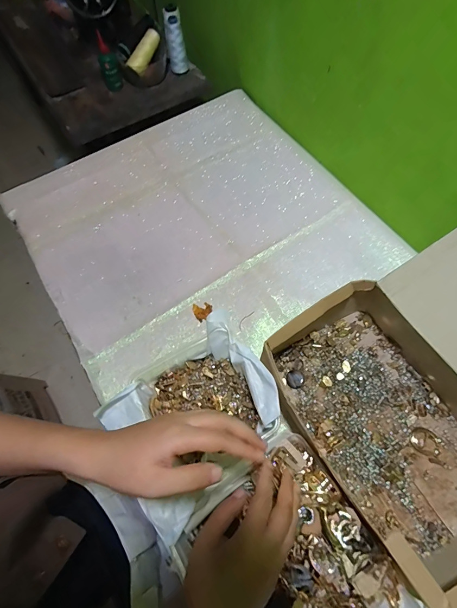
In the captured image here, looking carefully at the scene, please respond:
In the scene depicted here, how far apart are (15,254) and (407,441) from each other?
1633mm

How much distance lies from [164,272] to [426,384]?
1.537 ft

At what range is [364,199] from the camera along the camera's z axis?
0.635m

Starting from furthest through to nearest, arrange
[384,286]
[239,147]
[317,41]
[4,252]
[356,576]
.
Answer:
[4,252] → [239,147] → [317,41] → [384,286] → [356,576]

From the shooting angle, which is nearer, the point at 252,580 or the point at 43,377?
the point at 252,580

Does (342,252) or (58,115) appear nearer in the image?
(342,252)

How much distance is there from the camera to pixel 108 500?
387 mm

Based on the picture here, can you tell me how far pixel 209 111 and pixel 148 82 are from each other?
195 mm

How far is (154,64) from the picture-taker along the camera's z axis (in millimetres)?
772

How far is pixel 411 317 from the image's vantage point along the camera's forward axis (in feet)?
1.409

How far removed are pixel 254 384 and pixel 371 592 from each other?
0.793ft

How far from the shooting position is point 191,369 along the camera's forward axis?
1.577ft

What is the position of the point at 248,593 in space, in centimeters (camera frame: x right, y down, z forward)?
(1.6, 23.0, 25.3)

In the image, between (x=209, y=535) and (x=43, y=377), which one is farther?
(x=43, y=377)

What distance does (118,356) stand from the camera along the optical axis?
52.9 cm

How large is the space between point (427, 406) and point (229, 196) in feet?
1.673

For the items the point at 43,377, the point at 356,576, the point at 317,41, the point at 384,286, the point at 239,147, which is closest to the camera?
the point at 356,576

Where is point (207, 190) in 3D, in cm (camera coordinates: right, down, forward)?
(-4.4, -23.8, 66.8)

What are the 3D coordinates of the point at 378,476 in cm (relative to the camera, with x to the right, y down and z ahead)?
(20.4, 23.5, 43.5)

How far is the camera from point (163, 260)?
60.8 centimetres

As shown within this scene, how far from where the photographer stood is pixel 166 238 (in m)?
0.626

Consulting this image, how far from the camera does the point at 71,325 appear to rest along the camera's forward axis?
1.777 ft

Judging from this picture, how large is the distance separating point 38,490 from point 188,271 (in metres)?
0.396
